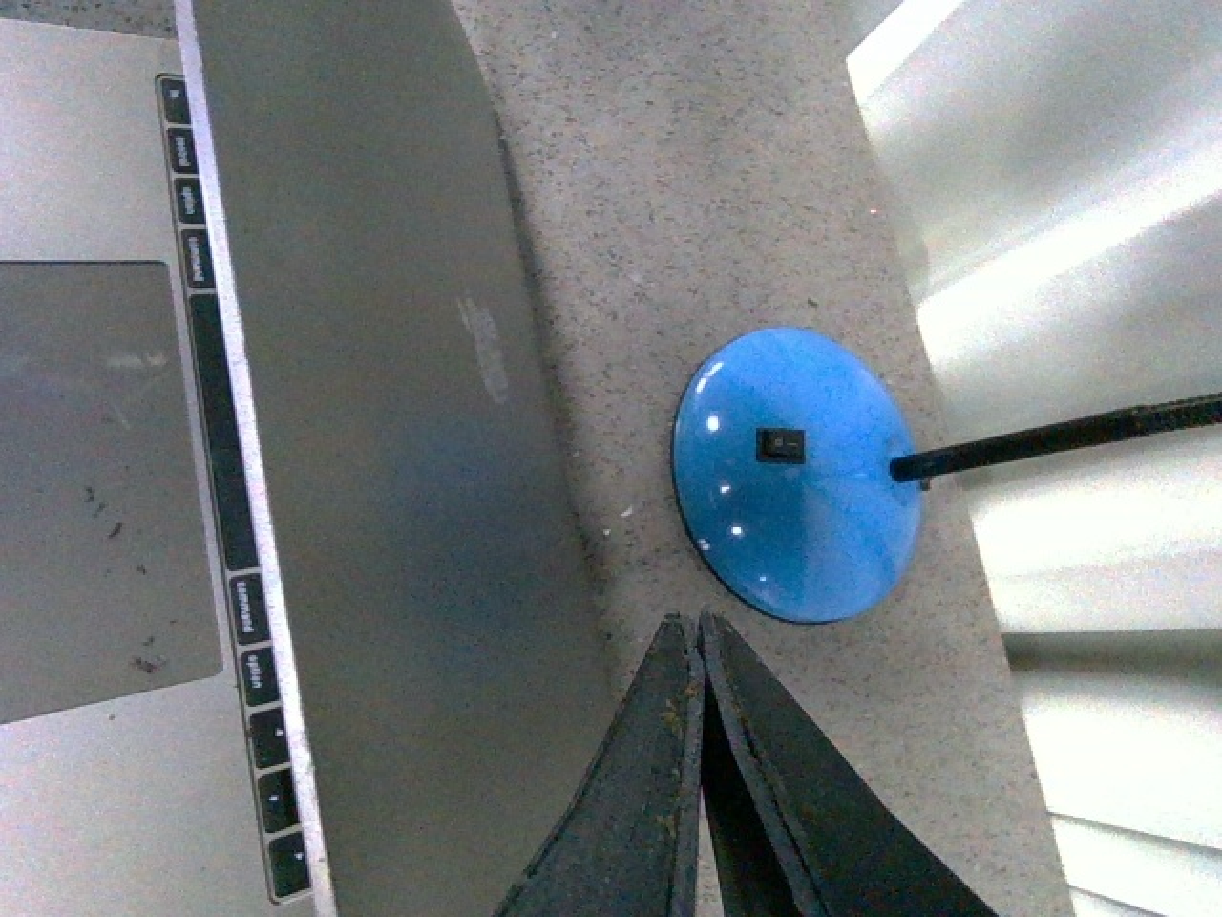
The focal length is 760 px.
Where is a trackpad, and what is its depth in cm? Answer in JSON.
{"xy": [107, 610], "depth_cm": 22.4}
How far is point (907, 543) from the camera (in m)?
0.363
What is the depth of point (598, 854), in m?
0.061
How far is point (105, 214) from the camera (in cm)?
24.7
